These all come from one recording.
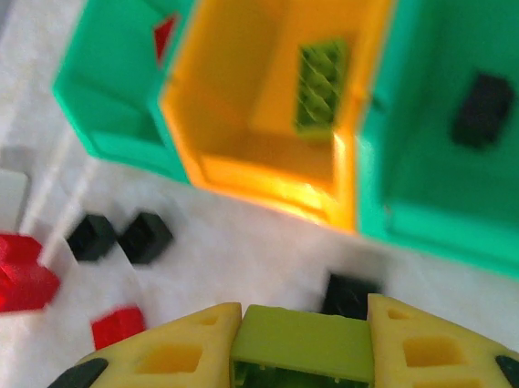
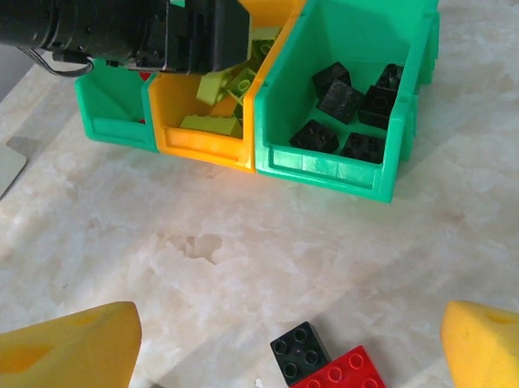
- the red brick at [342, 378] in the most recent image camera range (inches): 9
